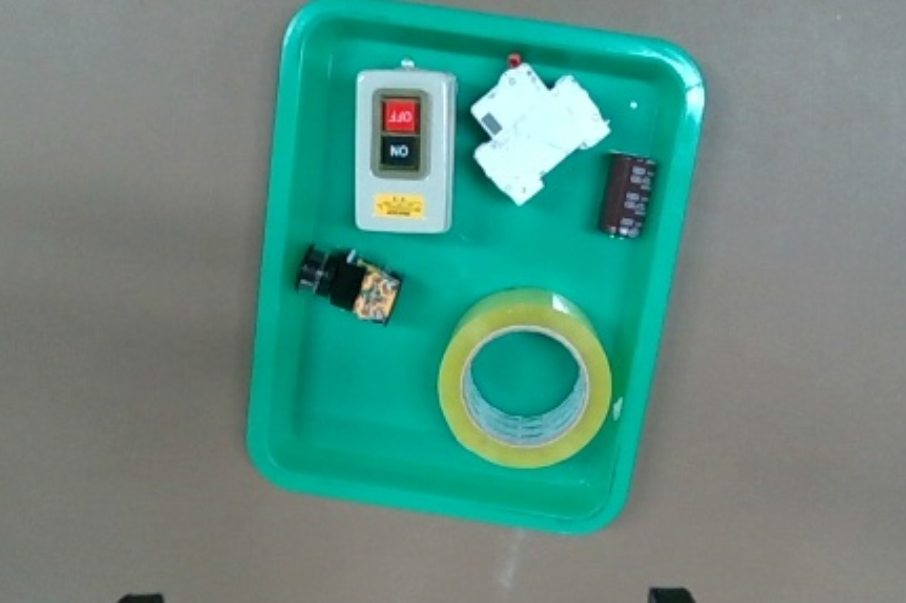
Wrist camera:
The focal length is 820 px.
The green tray has a width of 264 mm.
Relative to the camera, the green tray sits at a depth of 584 mm.
